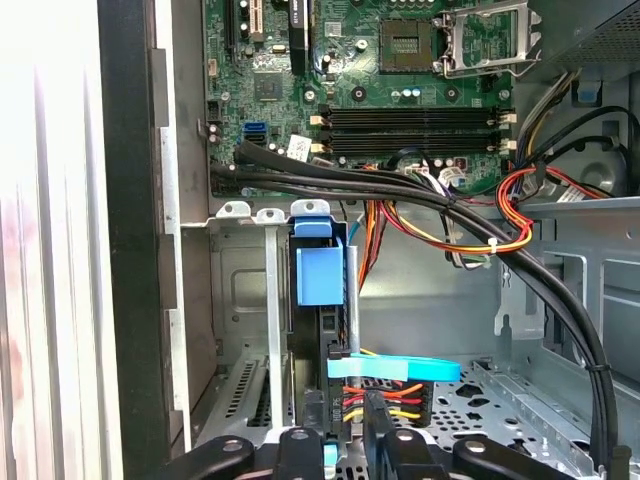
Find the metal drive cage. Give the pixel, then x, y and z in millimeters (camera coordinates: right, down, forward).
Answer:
[251, 301], at (-58, 48, 332)

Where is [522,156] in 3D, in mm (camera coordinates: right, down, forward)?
(161, -70, 312)

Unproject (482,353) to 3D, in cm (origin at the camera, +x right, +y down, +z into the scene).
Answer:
(14.4, 9.7, 34.9)

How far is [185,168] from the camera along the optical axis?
10.30 inches

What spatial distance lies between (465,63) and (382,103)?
74 mm

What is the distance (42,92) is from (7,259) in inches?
5.60

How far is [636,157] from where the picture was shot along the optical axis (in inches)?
12.77

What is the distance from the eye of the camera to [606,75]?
31.8cm

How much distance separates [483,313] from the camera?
0.347 metres

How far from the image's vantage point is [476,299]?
1.135ft

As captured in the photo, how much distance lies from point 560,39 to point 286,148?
20.7 centimetres

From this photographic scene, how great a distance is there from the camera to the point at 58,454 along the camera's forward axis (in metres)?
0.340

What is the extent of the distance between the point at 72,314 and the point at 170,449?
0.224 meters

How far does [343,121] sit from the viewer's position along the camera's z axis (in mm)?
309

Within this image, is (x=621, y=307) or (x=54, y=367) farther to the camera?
(x=54, y=367)

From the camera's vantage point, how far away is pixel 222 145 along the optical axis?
0.310m

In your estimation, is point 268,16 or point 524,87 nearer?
point 268,16

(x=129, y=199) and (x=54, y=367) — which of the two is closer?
(x=129, y=199)
